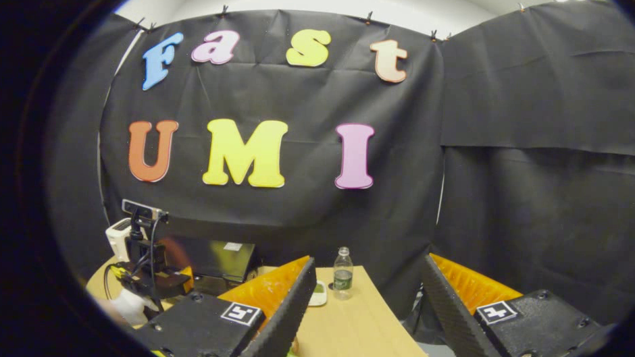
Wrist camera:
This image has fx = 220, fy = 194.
distance from the spot at column 212, row 216 to the oven seen at column 213, row 259 is roughly 365 millimetres
The distance between the lens and the counter seen at column 348, row 338 is 424 millimetres.
From the lens, the spot at column 472, row 218 is about 661 millimetres away.
The distance separating the spot at column 472, row 218 and the counter seen at column 348, row 338 is roughly 653 millimetres.
Comparing the spot at column 212, row 216 with the oven seen at column 213, row 259, the object at greater depth is the spot at column 212, row 216.
